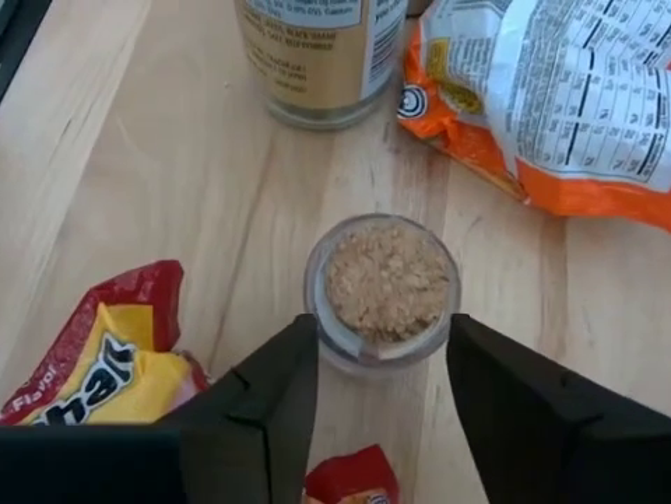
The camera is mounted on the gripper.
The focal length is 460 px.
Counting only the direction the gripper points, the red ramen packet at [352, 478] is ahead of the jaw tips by 8mm.
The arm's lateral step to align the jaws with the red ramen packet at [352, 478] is 6mm left.
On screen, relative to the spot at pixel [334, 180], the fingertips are lower.
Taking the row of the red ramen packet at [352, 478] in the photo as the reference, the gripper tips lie above it.
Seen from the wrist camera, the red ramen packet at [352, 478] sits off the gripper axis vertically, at 54mm down.
